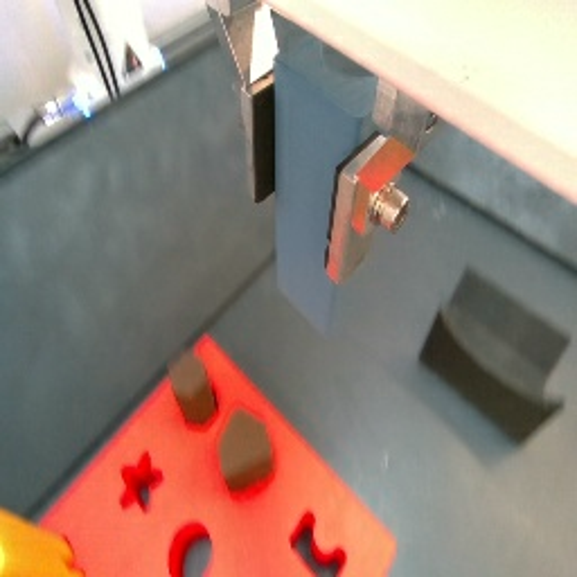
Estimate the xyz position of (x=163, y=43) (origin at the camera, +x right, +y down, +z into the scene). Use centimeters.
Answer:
(-27.9, -43.7, 82.5)

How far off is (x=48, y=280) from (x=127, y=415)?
134mm

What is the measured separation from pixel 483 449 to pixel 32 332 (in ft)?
1.51

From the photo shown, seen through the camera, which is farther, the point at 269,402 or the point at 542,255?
the point at 542,255

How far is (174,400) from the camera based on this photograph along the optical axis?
1.126ft

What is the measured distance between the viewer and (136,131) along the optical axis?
39.2 centimetres

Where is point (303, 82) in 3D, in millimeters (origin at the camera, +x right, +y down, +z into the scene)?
(7, -54, 122)

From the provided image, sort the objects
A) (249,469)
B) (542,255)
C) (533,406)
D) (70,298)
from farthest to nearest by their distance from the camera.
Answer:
(542,255)
(70,298)
(533,406)
(249,469)

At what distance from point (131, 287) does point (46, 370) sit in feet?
0.33

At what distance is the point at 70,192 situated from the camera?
0.36 m

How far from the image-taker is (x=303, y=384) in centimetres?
40.3

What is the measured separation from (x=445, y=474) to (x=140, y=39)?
0.60 m

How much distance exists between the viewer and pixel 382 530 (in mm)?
285

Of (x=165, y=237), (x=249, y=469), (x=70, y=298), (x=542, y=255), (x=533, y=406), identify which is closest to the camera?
(x=249, y=469)

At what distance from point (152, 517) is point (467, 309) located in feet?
1.26

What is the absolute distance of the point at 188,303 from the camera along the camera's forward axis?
1.390 ft

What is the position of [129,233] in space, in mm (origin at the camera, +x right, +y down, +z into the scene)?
(-168, -48, 387)

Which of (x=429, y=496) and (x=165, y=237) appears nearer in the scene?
(x=429, y=496)

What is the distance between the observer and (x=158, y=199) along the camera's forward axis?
15.92 inches

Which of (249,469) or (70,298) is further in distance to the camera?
(70,298)

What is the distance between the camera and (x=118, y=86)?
509 millimetres

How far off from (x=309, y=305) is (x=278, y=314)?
25.7 centimetres

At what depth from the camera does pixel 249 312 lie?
0.45 metres
